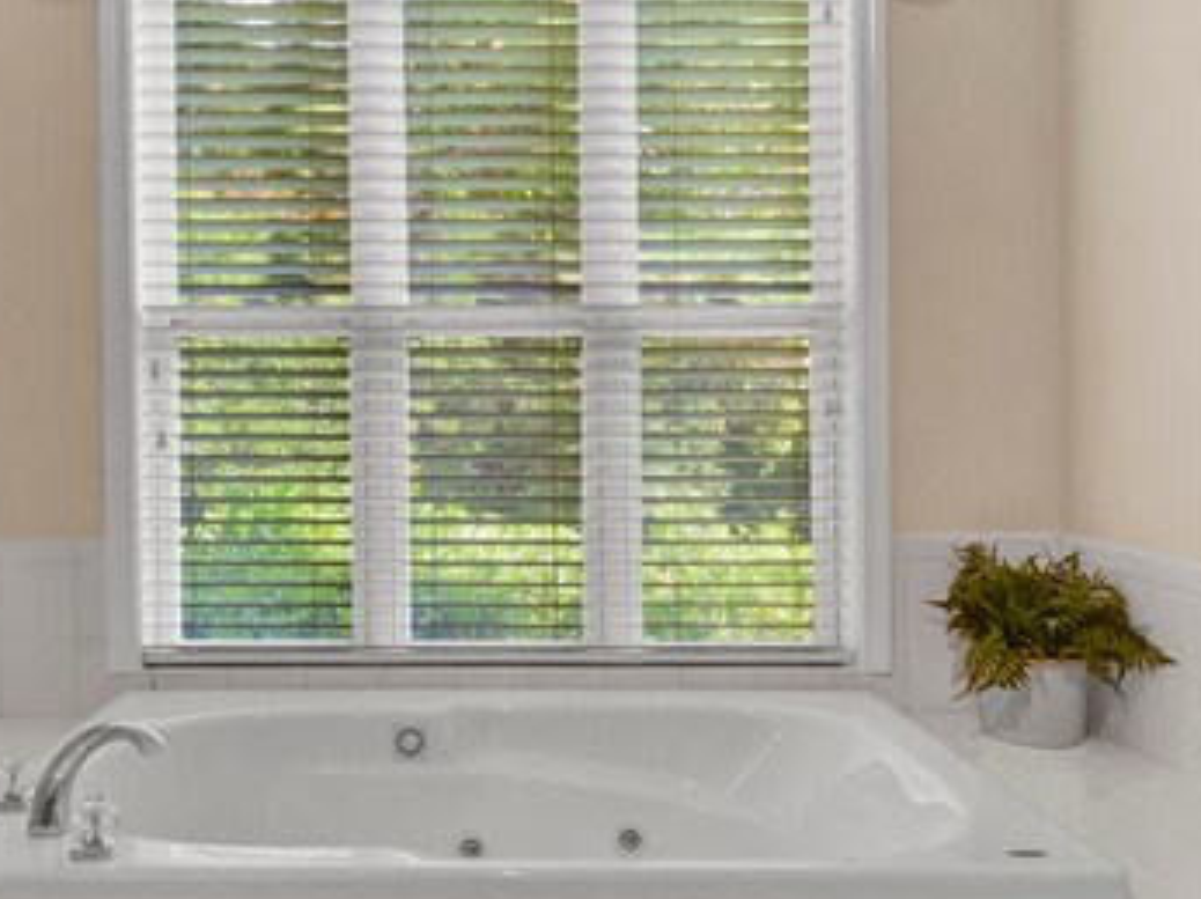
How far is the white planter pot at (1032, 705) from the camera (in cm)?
233.8
